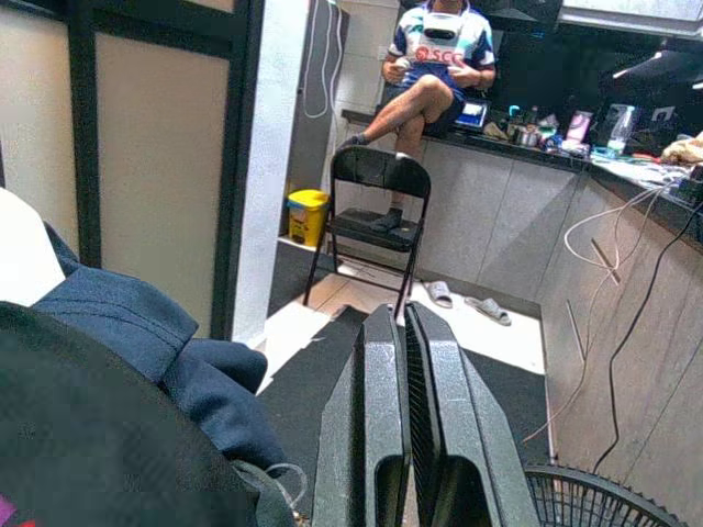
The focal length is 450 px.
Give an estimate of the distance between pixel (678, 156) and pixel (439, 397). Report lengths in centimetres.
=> approx. 203.2 cm
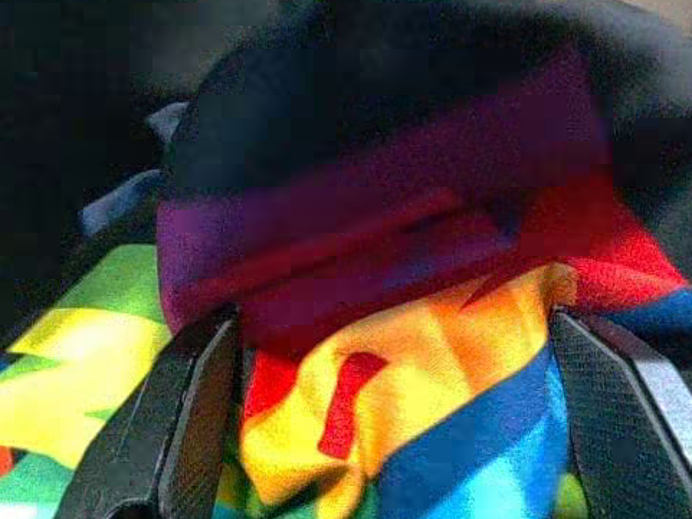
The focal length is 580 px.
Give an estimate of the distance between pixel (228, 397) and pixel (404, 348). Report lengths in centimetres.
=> approx. 3.3 cm
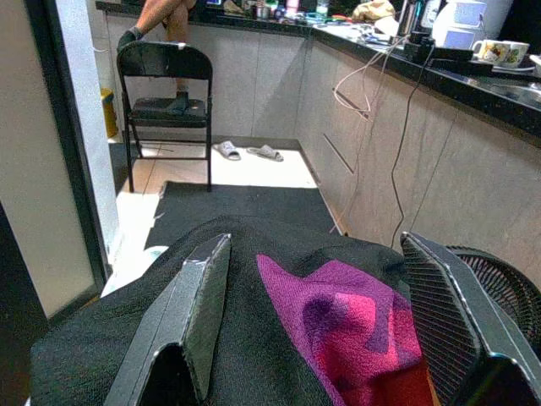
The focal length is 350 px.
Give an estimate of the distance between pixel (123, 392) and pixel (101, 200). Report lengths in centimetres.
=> approx. 107.5 cm
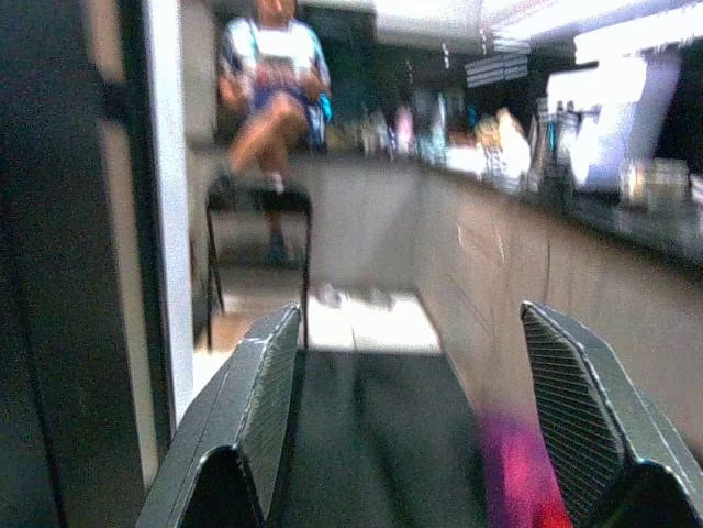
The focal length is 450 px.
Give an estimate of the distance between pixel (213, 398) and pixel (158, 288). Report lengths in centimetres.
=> approx. 96.8 cm
